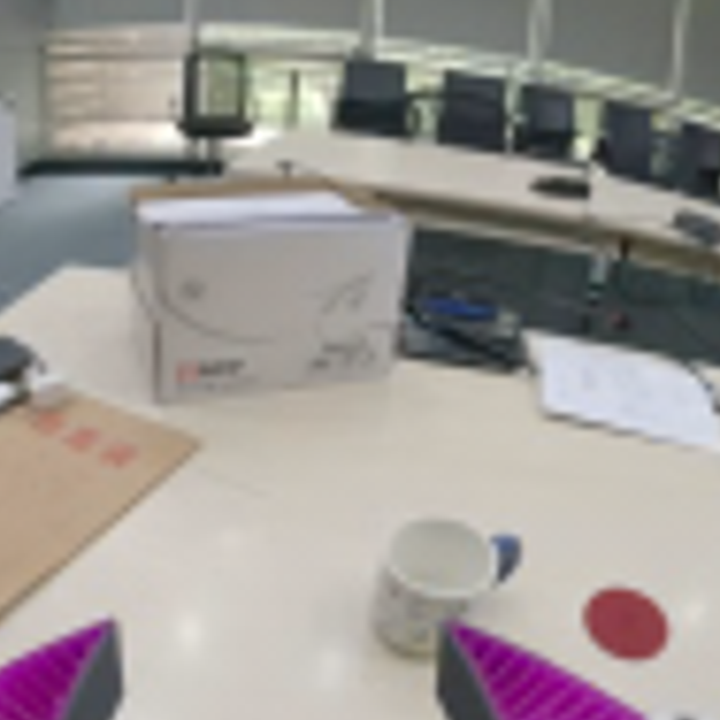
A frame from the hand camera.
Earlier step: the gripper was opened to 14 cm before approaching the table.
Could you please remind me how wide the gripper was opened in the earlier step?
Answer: 14 cm
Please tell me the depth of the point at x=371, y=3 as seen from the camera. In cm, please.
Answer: 473.8 cm
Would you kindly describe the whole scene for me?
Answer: This looks like a meeting room, with a pale table in front holding a white cardboard box, a mug, a red disc, some papers and a brown envelope-like item. Behind it is another long table with a row of dark chairs near the windows. Two purple and grey gripper fingers show at the bottom of the view.
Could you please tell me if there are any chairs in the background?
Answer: Yes, there are.
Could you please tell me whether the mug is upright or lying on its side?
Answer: The mug is standing upright.
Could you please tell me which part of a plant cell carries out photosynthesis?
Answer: The chloroplast
